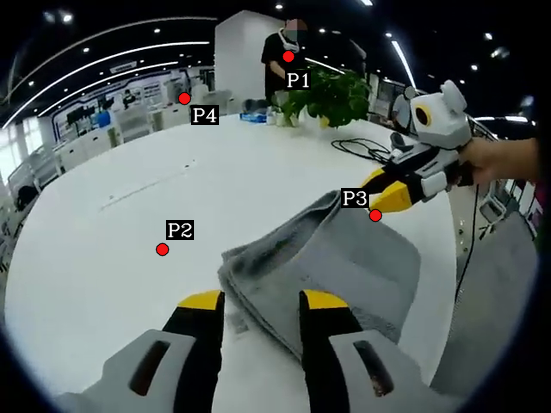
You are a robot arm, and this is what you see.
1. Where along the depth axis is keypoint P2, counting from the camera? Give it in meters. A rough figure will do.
About 0.21 metres from the camera.
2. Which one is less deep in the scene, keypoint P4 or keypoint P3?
Keypoint P3 is nearer.
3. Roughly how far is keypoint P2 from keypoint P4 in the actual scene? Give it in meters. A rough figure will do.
That's roughly 3.35 metres.
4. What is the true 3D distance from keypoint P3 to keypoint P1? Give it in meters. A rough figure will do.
Straight line: 1.62 metres.
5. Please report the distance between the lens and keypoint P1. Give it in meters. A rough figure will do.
Somewhere near 1.18 metres.
